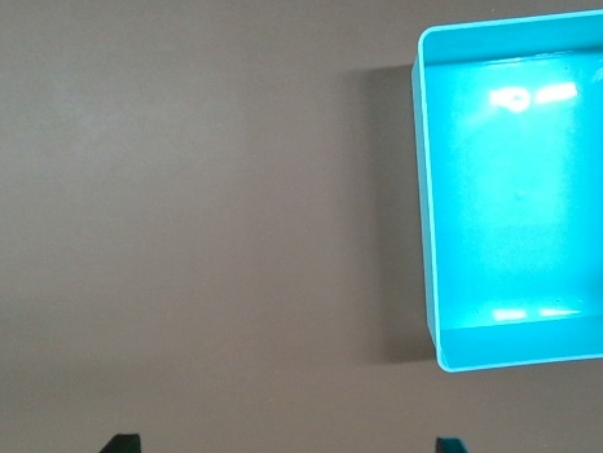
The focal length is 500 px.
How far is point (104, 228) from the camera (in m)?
0.570
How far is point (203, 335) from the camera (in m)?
0.591
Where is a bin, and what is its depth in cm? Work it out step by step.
Position in the image: (427, 212)
Opposite edges: (551, 16), (572, 360)
Size in pixels = √((572 − 551)² + (360 − 16)²) = 345 px
Actual size ≈ 32.4 cm
Depth = focal length × actual size ÷ size in pixels = 500 × 32.4 ÷ 345 = 47.0 cm
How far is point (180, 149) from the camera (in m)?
0.555
